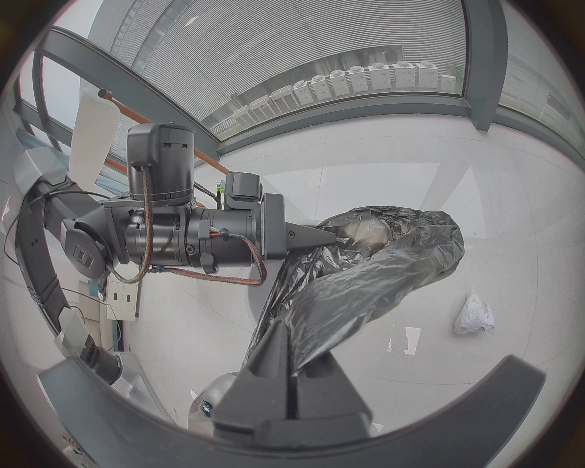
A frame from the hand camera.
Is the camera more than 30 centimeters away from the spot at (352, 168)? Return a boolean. true
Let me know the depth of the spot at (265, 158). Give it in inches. 29.2
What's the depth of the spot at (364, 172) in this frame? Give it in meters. 0.478
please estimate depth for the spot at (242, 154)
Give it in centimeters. 86.0
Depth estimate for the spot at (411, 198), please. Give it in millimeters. 388
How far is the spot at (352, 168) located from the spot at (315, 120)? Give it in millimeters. 336
